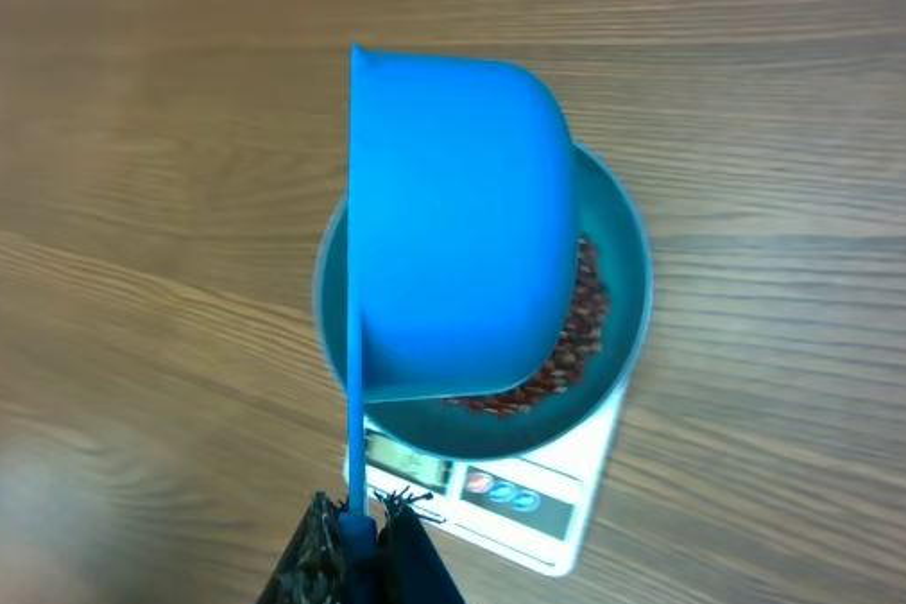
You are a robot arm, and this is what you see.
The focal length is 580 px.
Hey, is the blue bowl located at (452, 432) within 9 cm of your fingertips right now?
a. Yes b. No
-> b
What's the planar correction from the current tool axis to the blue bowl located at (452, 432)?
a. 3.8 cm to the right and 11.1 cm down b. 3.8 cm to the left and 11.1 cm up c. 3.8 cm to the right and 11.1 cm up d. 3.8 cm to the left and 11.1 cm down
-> a
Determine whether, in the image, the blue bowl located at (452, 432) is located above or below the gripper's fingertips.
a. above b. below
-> a
